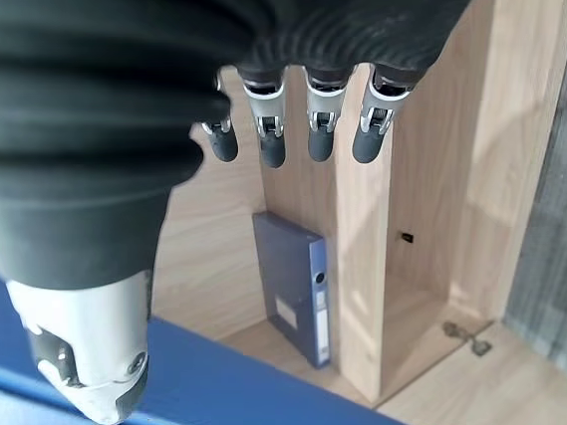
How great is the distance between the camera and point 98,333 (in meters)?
0.06

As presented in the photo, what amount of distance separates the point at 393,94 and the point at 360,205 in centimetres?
34.3

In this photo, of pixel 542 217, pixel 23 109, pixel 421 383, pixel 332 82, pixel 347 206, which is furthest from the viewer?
pixel 542 217

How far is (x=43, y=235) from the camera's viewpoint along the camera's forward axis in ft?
0.16

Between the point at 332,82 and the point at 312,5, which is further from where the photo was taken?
the point at 332,82

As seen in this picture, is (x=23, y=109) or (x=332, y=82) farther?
(x=332, y=82)

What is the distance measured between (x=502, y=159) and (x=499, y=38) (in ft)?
0.73

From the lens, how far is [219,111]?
0.07 metres

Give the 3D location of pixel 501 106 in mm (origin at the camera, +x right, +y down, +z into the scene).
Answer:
(415, -202, 638)

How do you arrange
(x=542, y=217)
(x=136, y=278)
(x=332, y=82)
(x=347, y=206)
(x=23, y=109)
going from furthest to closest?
(x=542, y=217), (x=347, y=206), (x=332, y=82), (x=136, y=278), (x=23, y=109)

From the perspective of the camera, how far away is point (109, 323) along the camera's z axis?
60mm

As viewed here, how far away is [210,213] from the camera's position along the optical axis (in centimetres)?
65.5

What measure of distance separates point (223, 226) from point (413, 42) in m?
0.62

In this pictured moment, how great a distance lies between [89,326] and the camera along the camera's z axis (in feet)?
0.19

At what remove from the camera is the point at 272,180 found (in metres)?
0.67

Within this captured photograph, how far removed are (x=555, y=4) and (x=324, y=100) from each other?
633 millimetres

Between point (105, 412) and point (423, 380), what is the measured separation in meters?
0.67

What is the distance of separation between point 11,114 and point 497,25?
2.563ft

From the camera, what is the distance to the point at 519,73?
0.60 meters

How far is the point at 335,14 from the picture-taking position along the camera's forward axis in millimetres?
68

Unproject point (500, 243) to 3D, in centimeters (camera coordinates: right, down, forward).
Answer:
(45.8, 6.7, 69.4)

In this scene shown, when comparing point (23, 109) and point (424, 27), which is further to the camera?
point (424, 27)

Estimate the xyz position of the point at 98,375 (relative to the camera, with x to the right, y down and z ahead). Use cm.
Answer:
(-4.1, 3.6, 6.4)
